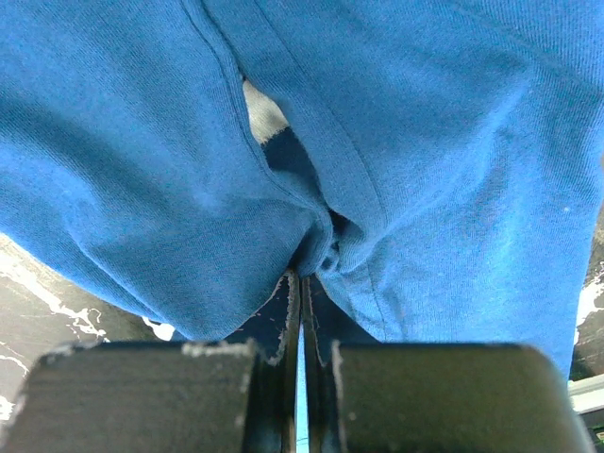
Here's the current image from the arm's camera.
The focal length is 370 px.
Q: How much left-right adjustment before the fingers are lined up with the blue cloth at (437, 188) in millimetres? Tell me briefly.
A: For the blue cloth: 50 mm to the right.
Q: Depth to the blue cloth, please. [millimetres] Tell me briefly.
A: Roughly 135 mm.
